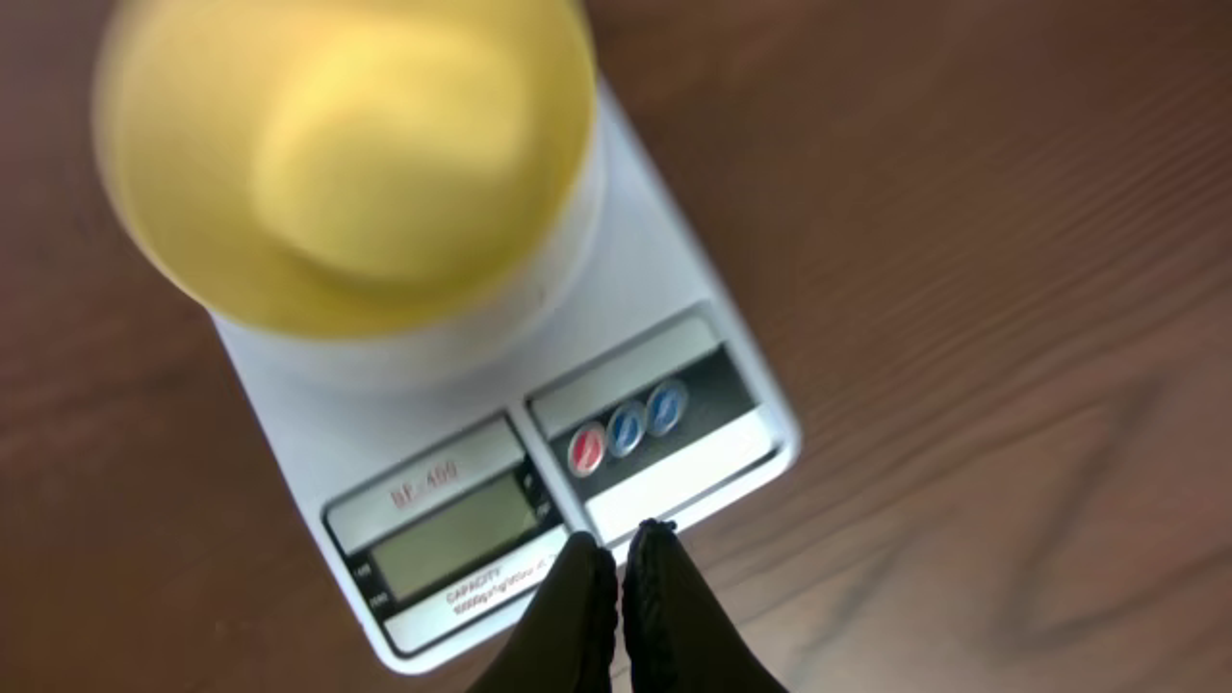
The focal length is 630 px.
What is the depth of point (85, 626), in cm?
21.3
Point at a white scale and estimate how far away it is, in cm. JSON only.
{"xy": [618, 424], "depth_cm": 20.3}
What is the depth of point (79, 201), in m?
0.235
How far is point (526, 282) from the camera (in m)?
0.190
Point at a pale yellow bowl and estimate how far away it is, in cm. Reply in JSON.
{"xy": [343, 137], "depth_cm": 19.3}
